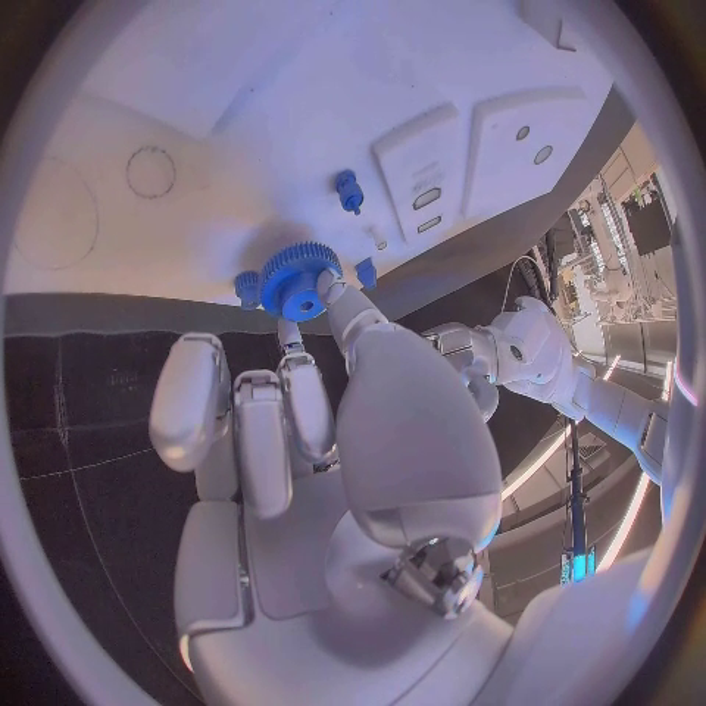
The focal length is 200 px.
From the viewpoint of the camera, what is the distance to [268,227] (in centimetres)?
11.2

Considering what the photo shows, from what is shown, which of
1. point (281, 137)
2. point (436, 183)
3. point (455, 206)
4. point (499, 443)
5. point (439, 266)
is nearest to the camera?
point (281, 137)

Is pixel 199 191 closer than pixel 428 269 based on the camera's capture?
Yes

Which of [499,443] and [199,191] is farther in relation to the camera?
[499,443]

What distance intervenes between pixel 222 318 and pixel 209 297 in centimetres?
4.9

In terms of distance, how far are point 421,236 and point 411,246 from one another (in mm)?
30

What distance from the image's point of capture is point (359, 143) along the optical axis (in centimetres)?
8.1

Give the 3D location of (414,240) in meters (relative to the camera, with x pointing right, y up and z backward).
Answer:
(0.069, 0.092, -0.182)

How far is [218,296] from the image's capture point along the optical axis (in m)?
0.152

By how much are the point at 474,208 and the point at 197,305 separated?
0.887ft

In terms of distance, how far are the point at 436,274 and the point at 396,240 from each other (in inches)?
7.57

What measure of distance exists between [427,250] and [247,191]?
8.71 inches

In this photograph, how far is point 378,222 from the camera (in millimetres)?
152

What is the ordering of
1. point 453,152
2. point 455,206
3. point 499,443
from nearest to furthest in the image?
point 453,152 < point 455,206 < point 499,443

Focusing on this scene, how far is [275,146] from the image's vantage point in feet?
0.222

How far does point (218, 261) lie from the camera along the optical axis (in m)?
0.115

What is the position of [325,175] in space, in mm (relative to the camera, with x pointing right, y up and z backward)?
(-12, 80, -94)

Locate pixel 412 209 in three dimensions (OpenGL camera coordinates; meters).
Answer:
(0.052, 0.090, -0.135)

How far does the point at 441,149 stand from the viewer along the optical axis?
87 millimetres

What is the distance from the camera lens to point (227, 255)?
0.378ft

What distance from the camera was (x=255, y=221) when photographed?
0.336 feet

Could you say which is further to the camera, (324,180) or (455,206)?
(455,206)
